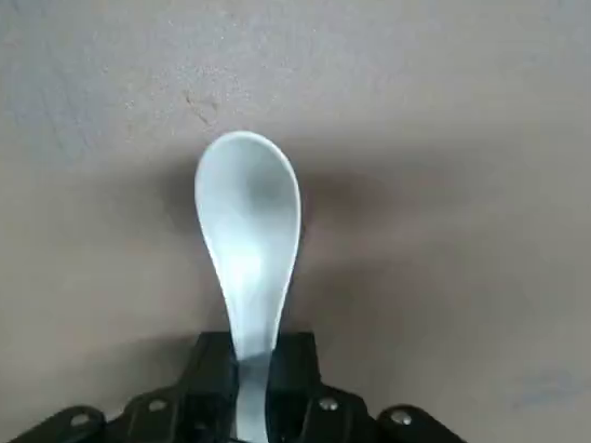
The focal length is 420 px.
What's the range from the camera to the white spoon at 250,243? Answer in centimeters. Estimated at 14.5 cm.
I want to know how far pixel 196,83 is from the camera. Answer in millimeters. Estimated at 145 mm.
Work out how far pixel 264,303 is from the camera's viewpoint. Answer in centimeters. Pixel 264,303 sits about 14.1 cm away.
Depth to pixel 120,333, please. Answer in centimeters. About 16.3 cm.
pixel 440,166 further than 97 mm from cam yes
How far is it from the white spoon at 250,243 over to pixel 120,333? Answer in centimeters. Estimated: 6.8 cm.
